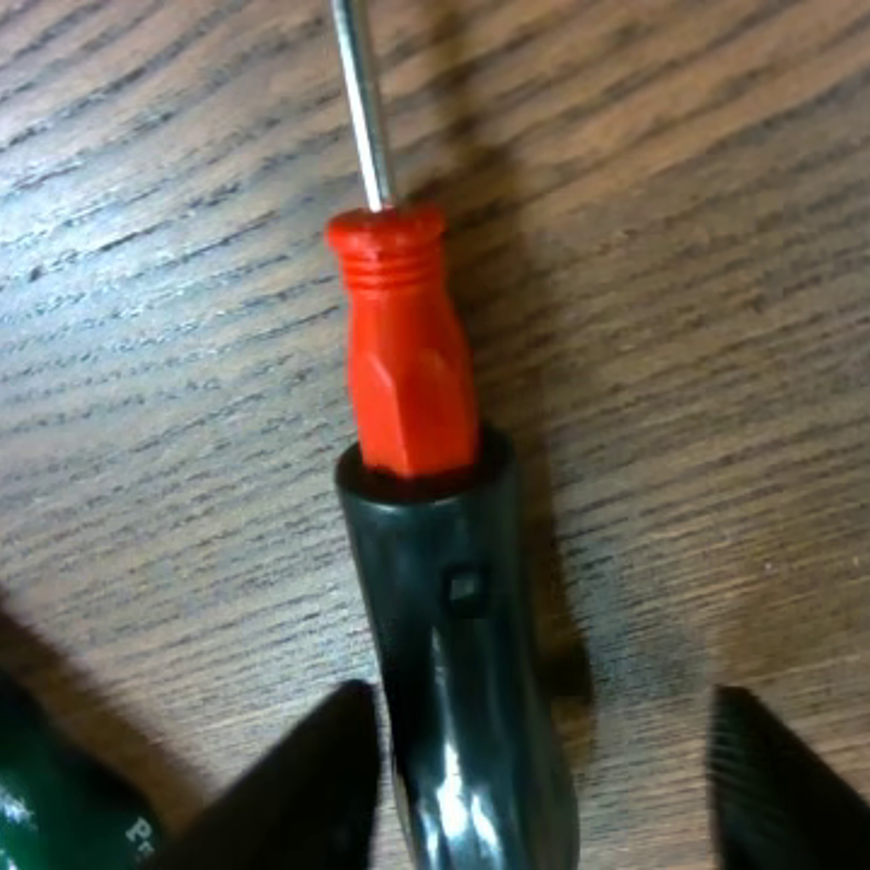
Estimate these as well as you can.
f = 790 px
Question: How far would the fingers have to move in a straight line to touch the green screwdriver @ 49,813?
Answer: 0.075 metres

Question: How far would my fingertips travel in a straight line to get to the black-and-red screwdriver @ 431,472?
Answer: 0.039 metres

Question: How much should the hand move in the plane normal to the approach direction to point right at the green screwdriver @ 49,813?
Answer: left by 0.070 metres, then down by 0.024 metres

